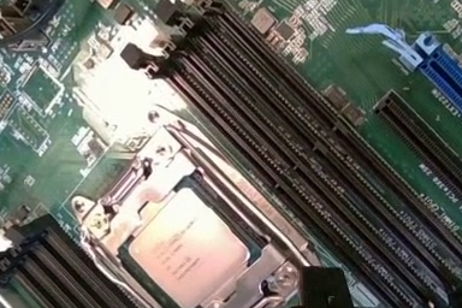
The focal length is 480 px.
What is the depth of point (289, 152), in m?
0.17
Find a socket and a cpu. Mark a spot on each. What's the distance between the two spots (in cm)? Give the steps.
Socket: pixel (113, 215), depth ~ 19.9 cm
Cpu: pixel (189, 249), depth ~ 18.9 cm
Difference in the image plane ~ 3.6 cm
Depth difference = 19.9 - 18.9 = 1.0 cm
Straight-line distance = sqrt(difference in the image plane**2 + depth difference**2) = sqrt(3.6**2 + 1.0**2) = 3.7 cm
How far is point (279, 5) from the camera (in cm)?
16.7
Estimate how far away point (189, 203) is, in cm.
18.6
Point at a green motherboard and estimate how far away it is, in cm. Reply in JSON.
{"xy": [294, 11], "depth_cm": 16.6}
